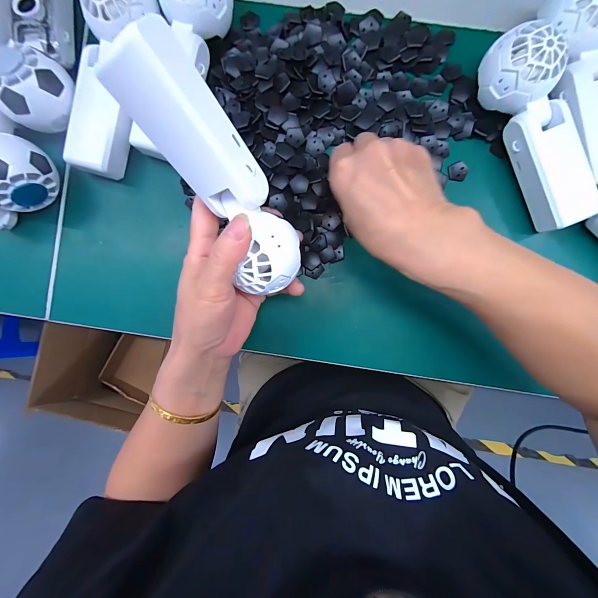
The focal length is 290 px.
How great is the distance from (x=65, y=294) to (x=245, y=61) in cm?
30.0

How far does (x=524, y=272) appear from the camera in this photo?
182 millimetres

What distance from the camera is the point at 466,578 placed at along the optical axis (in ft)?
0.483

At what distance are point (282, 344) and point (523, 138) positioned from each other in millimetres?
289

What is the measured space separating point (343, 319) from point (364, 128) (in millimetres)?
188

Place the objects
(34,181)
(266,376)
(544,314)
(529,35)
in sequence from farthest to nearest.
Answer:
1. (266,376)
2. (34,181)
3. (529,35)
4. (544,314)

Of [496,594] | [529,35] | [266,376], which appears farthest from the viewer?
[266,376]

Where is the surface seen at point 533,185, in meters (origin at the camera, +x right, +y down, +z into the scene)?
(0.214, -0.104, 0.263)

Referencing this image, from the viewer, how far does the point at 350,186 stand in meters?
0.206

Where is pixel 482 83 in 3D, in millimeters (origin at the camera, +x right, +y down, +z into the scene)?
(165, -193, 259)

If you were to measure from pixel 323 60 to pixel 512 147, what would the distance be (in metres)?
0.194

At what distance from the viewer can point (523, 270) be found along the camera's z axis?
0.181 metres

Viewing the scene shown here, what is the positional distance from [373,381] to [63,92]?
442mm

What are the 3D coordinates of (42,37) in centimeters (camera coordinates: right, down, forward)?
(-23.5, -23.9, 26.5)

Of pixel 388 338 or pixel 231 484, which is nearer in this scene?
pixel 231 484

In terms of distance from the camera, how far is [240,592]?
13.3cm

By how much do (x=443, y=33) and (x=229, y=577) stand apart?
457 millimetres

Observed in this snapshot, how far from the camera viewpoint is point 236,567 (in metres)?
0.143

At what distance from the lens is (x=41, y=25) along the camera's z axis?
0.266 metres

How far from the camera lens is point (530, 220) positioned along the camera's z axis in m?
0.280

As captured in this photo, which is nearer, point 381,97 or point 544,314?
point 544,314

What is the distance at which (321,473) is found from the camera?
0.601ft

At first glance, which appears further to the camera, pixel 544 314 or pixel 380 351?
pixel 380 351
